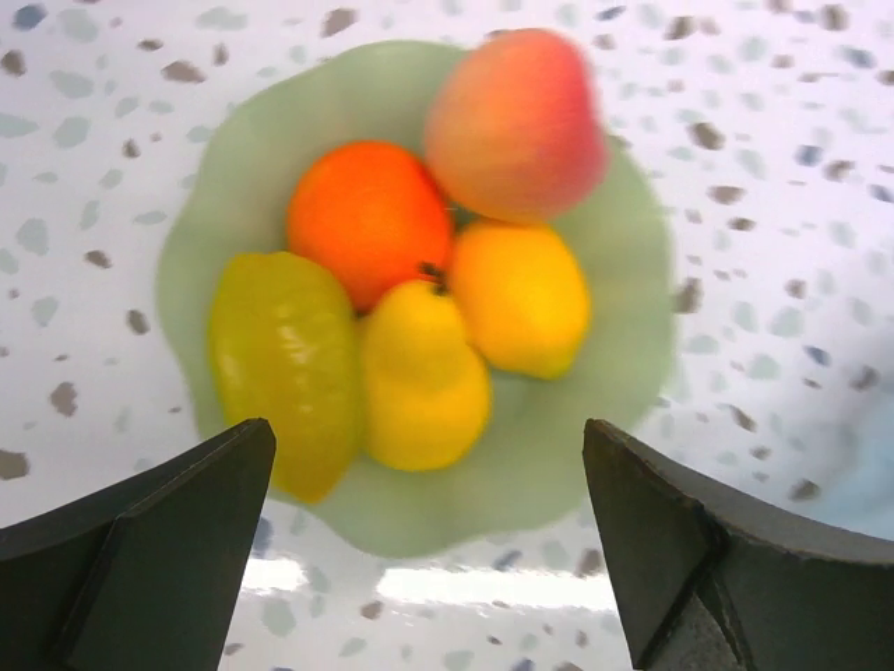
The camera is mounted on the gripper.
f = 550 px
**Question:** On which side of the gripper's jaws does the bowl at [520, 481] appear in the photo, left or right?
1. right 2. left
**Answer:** 1.

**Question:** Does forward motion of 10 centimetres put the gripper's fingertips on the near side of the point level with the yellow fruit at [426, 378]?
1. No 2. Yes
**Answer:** 1.

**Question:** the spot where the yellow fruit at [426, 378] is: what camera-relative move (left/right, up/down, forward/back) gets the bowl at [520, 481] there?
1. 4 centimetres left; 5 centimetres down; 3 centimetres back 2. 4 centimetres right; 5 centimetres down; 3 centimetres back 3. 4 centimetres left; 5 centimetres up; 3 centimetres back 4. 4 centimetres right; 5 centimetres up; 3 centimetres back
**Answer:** 3.

